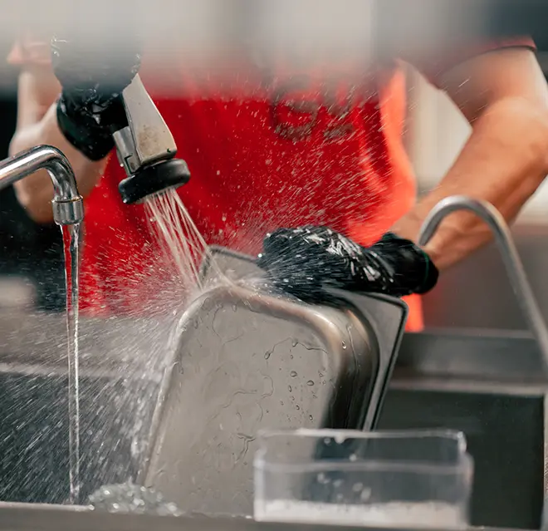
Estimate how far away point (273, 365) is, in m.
1.726
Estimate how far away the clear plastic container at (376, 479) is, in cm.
159.2
